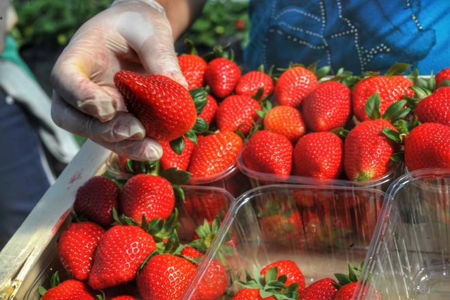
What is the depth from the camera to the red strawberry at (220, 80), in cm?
63.1
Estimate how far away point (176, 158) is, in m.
0.57
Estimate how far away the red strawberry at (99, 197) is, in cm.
55.9
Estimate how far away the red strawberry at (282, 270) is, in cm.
51.5
